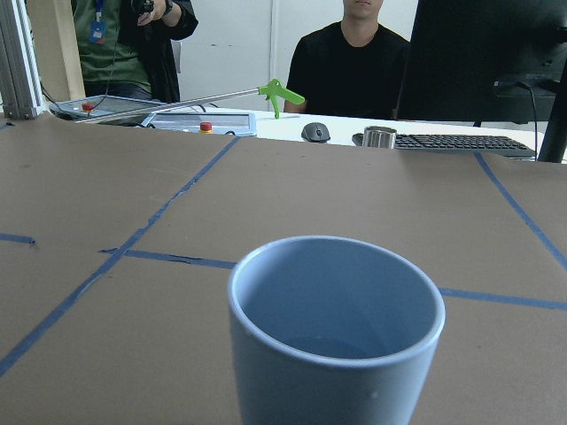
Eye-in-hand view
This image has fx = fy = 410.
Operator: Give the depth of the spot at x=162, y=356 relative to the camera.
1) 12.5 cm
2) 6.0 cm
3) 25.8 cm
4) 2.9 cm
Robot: 3
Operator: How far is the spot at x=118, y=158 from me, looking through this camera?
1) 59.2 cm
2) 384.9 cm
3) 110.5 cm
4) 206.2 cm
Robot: 1
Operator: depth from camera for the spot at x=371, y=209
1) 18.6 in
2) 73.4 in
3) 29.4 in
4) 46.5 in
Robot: 1
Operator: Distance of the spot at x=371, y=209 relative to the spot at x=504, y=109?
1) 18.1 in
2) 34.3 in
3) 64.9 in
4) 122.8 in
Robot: 1
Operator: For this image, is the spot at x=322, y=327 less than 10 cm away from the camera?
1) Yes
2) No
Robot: 2
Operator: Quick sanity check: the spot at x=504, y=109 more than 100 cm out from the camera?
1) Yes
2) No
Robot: 2
